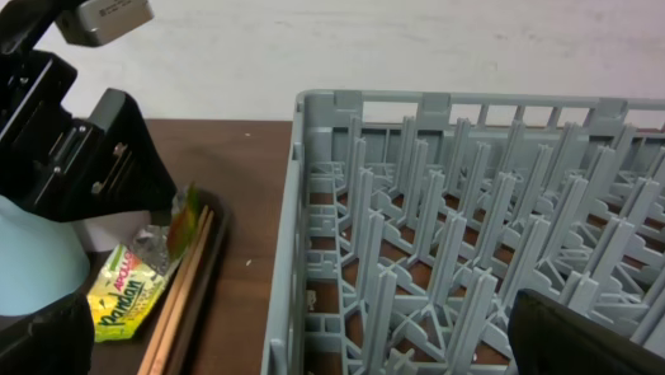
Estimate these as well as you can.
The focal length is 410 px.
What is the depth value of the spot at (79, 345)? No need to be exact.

About 8 centimetres

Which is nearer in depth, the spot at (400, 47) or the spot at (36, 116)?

The spot at (36, 116)

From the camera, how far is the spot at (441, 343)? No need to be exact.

About 27 centimetres

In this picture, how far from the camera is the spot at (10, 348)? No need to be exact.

About 7 centimetres

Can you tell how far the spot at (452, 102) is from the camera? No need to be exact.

About 45 centimetres

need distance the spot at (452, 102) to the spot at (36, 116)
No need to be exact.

About 39 centimetres

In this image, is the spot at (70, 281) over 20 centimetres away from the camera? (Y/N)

Y

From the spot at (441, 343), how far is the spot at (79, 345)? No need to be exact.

About 23 centimetres

